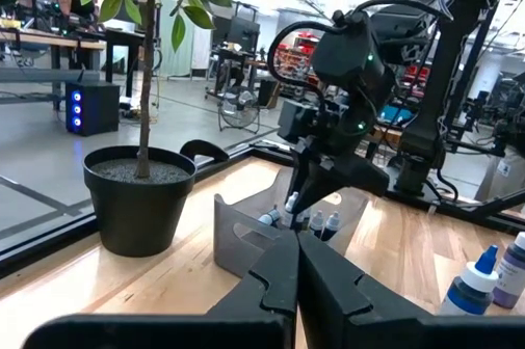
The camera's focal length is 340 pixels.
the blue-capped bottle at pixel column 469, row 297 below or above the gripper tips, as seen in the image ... Below
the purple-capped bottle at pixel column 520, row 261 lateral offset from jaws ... Right: 0.295 m
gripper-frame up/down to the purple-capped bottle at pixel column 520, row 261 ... Down: 0.164 m
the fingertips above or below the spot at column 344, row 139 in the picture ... Below
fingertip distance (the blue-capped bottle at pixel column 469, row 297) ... 0.272 m
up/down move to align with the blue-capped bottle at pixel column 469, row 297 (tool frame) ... Down: 0.140 m
